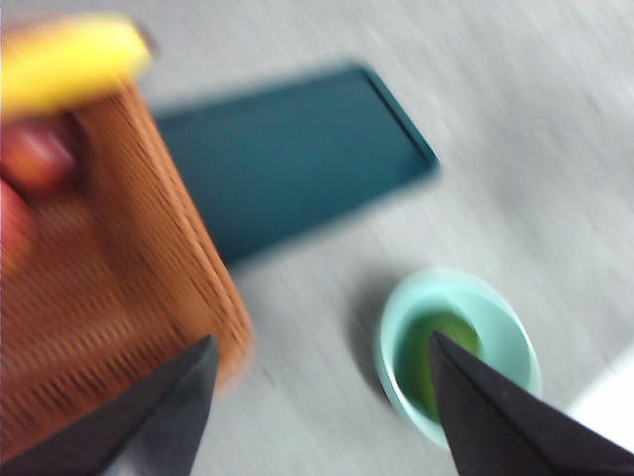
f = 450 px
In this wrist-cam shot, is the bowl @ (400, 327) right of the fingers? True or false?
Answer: True
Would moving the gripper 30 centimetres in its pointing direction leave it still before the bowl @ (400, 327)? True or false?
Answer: False
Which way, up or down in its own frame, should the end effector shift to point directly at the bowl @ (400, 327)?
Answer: Down
